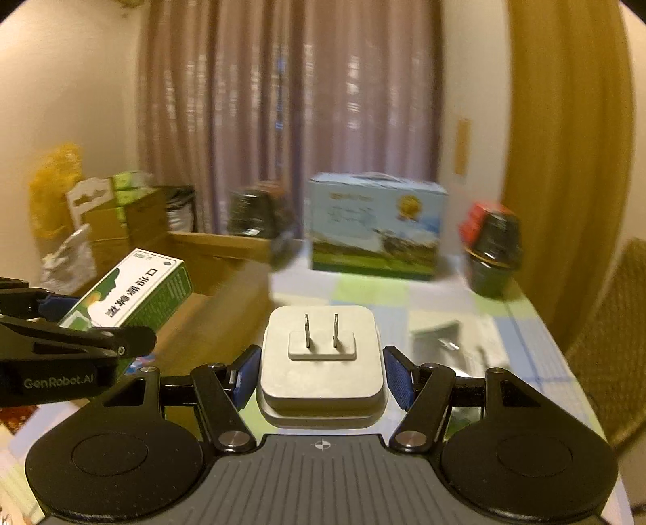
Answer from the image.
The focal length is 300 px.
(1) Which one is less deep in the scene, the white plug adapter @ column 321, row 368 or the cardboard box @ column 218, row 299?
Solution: the white plug adapter
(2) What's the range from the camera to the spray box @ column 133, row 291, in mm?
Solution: 167 millimeters
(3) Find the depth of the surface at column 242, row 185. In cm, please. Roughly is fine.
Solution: 164 centimeters
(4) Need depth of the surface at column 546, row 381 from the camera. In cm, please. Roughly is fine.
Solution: 36 centimeters
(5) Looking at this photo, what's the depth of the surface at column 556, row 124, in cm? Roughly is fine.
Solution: 54 centimeters
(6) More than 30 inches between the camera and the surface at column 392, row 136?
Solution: yep
